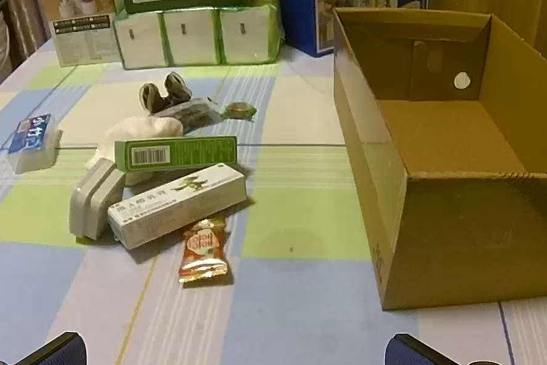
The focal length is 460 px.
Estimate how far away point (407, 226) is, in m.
0.279
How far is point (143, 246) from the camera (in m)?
0.418
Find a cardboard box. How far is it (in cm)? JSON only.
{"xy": [497, 186], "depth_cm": 25.1}
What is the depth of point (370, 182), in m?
0.364
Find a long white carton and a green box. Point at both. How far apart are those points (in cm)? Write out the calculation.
Long white carton: pixel (140, 219), depth ≈ 38.5 cm
Green box: pixel (198, 150), depth ≈ 44.3 cm
Gap across the image ≈ 8.2 cm
Depth gap = 44.3 − 38.5 = 5.8 cm
Total distance = √(gap across the image² + depth gap²) = √(8.2² + 5.8²) = 10.0 cm
